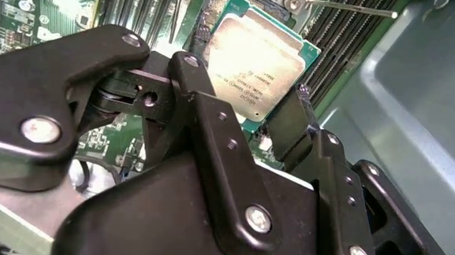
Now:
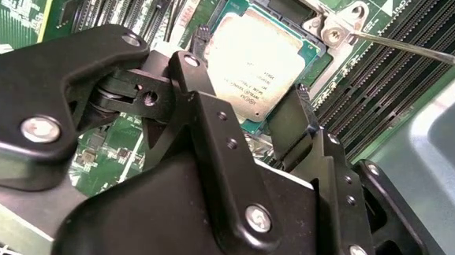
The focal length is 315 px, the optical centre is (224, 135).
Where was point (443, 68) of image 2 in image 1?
[377, 21]
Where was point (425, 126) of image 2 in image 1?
[372, 68]
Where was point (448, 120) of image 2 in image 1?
[386, 59]
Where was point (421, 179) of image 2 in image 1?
[368, 104]
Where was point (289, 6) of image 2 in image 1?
out of view
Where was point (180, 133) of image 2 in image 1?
on the gripper
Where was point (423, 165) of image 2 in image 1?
[369, 95]
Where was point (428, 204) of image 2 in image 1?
[372, 120]
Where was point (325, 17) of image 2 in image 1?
out of view
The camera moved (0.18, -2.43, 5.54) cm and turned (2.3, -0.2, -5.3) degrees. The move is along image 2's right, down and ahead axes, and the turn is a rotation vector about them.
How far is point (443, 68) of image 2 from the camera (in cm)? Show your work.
In image 1: (377, 21)
Lens distortion: small
Corrected for the turn = (377, 21) rotated by (-2.3, 0.2, 5.3) degrees = (386, 49)
Shift in x = 386 − 443 = -57 px
Pixels from centre = 386 − 224 = 162 px
Depth = (focal length × move right − pixels from centre × move ahead) ÷ shift = (315 × 0.18 − 162 × 5.54) ÷ (-57) = (56.7 − 897.48) ÷ (-57) = -840.78 ÷ (-57) = 14.8 cm
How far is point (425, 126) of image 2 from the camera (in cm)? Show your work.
In image 1: (372, 68)
Lens distortion: small
Corrected for the turn = (372, 68) rotated by (-2.3, 0.2, 5.3) degrees = (377, 95)
Shift in x = 377 − 425 = -48 px
Pixels from centre = 377 − 224 = 153 px
Depth = (focal length × move right − pixels from centre × move ahead) ÷ shift = (315 × 0.18 − 153 × 5.54) ÷ (-48) = (56.7 − 847.62) ÷ (-48) = -790.92 ÷ (-48) = 16.5 cm
